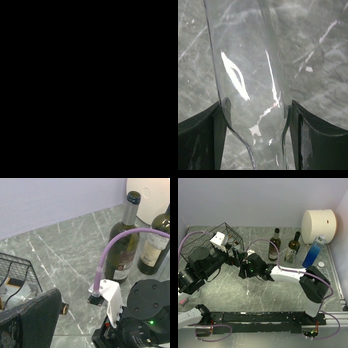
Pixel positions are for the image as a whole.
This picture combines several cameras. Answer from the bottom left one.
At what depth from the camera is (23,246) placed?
0.673m

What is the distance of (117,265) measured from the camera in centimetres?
49.8

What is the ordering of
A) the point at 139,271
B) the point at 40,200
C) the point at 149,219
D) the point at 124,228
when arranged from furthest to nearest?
1. the point at 149,219
2. the point at 40,200
3. the point at 139,271
4. the point at 124,228

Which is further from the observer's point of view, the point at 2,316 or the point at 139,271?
the point at 139,271

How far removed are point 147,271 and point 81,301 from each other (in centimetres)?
23.0

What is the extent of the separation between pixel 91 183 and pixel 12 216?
0.289 meters

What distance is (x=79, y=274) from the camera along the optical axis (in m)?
0.605

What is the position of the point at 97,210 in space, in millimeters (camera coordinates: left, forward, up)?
(-53, 801, 220)

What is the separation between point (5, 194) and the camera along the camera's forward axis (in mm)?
602

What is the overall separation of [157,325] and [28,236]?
0.577 m

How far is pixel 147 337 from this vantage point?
28.2 centimetres

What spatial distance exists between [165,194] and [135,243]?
10.50 inches

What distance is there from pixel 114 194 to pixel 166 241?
0.399 meters

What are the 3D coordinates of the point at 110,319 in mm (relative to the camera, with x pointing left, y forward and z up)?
(-42, 305, -92)

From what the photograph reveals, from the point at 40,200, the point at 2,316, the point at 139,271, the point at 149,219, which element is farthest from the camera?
the point at 149,219

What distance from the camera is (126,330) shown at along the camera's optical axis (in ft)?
1.008

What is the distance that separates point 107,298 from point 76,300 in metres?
0.258

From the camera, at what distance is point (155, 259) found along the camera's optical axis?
0.533 m

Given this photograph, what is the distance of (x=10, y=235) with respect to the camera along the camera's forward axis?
0.702m

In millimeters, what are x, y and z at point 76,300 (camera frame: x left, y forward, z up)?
(20, 551, -106)

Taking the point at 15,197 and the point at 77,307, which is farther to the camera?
the point at 15,197

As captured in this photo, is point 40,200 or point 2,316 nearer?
point 2,316

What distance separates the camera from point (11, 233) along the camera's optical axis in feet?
2.288
